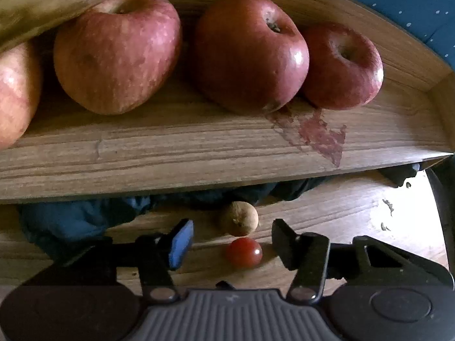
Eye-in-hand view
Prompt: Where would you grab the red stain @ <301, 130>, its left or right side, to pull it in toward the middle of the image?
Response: left

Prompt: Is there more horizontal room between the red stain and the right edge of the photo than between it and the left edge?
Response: no

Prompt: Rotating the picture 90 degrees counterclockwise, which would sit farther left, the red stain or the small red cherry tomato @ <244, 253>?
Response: the red stain

